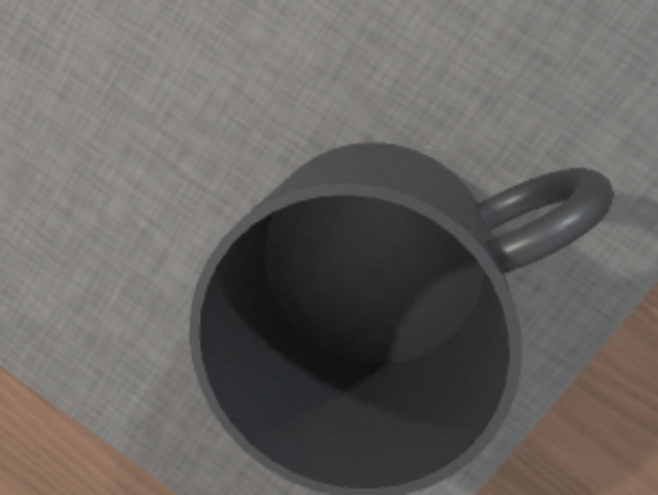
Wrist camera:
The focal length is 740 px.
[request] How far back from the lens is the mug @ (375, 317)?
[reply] The mug @ (375, 317) sits about 28.7 centimeters away.
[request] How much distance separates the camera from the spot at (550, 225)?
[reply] The camera is 19.7 centimeters from the spot at (550, 225).
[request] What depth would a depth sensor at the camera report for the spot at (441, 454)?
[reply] It's 21.2 centimeters away.
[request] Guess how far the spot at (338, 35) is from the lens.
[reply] The camera is 26.5 centimeters from the spot at (338, 35).
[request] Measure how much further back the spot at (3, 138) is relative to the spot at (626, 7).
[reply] Around 4.1 centimeters deeper.
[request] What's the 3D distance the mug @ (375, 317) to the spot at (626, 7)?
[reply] Straight line: 13.9 centimeters.
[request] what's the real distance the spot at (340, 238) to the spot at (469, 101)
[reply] roughly 6.8 centimeters
